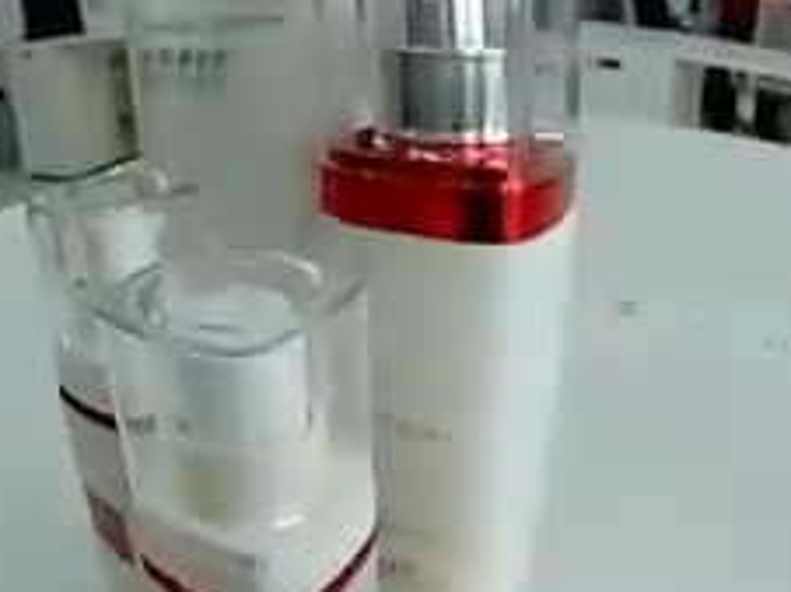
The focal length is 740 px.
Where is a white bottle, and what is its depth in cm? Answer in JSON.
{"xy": [239, 383], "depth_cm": 8.4}
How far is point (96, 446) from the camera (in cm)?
13.9
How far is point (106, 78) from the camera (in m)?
3.39
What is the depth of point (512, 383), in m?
0.11
